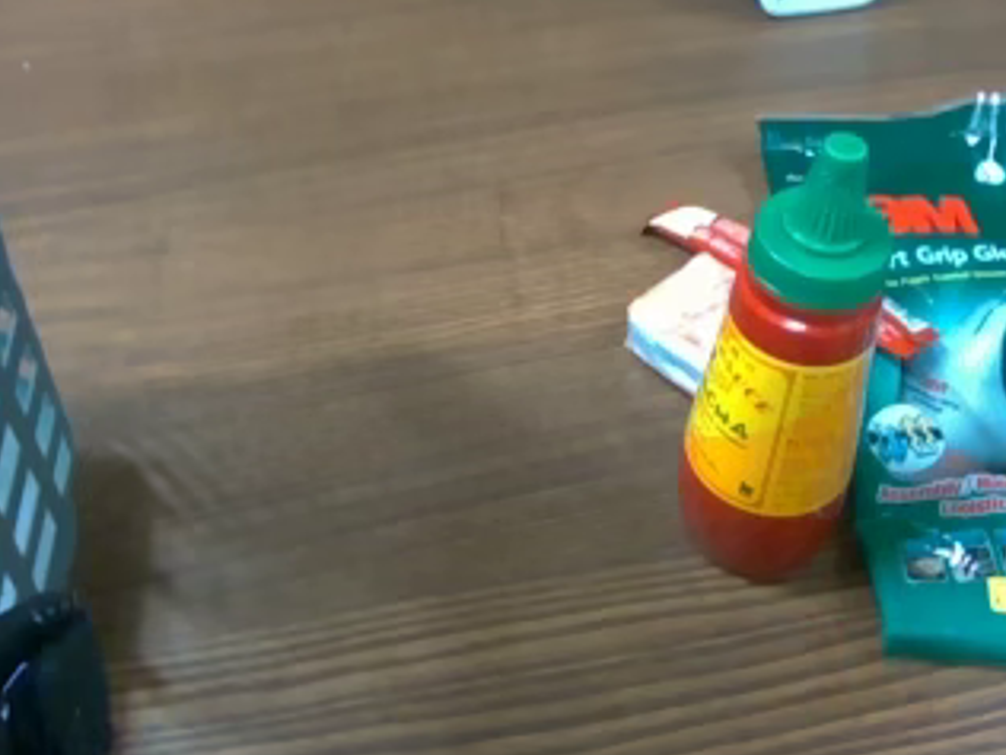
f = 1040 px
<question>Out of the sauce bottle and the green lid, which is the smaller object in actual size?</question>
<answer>green lid</answer>
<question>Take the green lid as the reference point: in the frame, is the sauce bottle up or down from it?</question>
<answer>down</answer>
